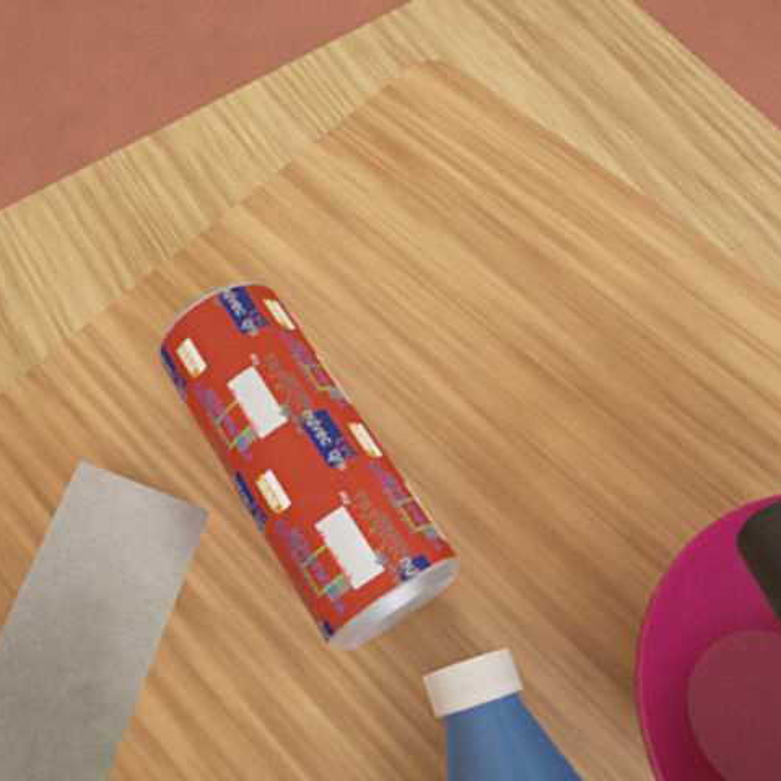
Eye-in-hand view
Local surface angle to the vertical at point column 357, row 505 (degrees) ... 80
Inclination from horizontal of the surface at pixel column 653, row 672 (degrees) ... 57
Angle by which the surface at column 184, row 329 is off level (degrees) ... 30
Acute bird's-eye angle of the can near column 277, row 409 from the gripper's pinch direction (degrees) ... 57
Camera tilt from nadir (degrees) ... 23
